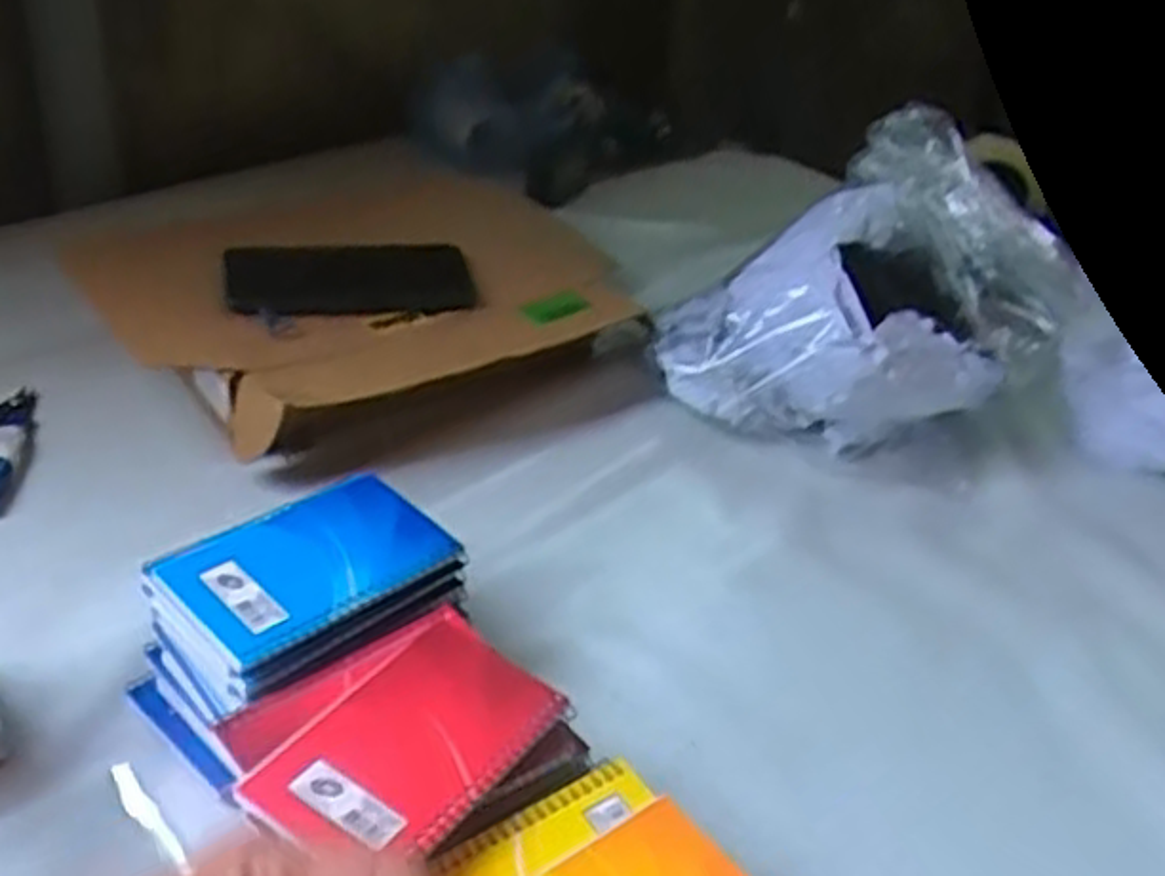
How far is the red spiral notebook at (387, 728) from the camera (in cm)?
50.3
